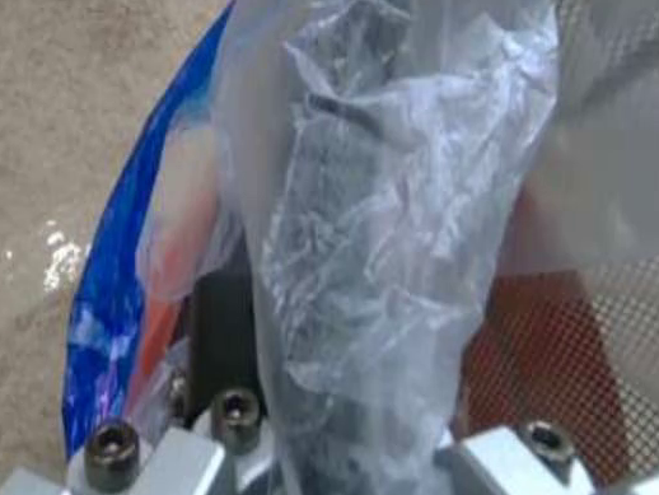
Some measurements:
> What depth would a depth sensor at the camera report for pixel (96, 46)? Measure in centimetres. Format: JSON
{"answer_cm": 48.9}
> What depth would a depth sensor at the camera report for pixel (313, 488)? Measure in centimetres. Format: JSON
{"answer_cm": 9.3}
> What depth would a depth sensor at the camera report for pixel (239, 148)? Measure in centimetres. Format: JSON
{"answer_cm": 11.4}
